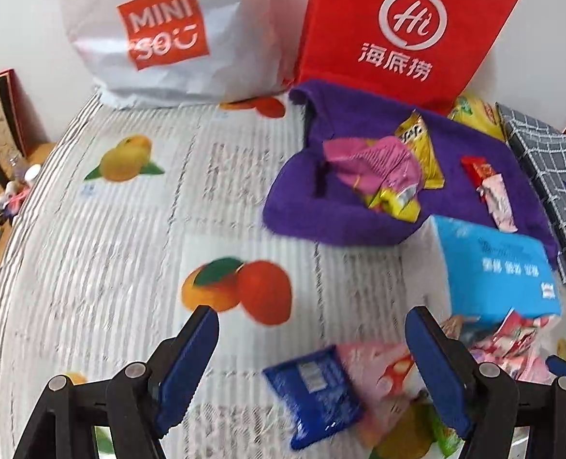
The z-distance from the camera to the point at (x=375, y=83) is 0.336 m.
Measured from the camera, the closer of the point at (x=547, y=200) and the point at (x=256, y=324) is the point at (x=256, y=324).
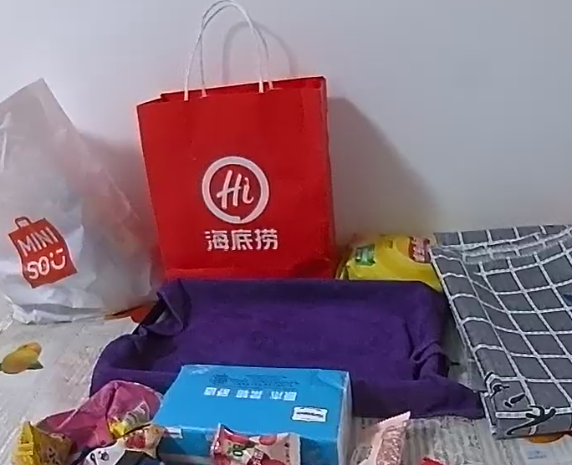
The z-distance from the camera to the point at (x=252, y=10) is 0.643 m.
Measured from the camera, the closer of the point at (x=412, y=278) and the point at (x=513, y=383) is the point at (x=513, y=383).
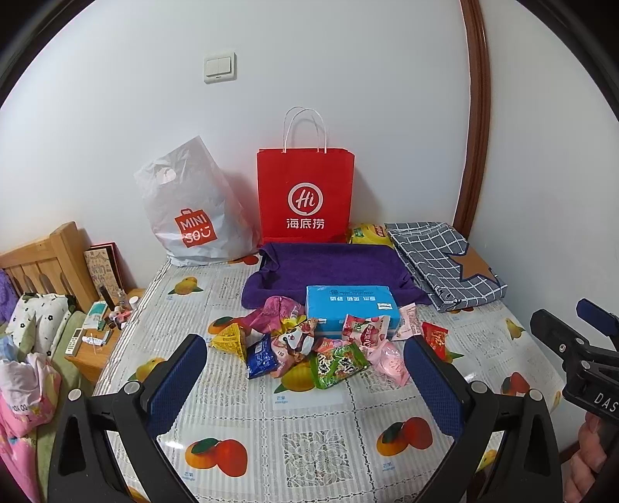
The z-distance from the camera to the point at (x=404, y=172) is 0.646 m.
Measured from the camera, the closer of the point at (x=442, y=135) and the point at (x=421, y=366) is the point at (x=421, y=366).
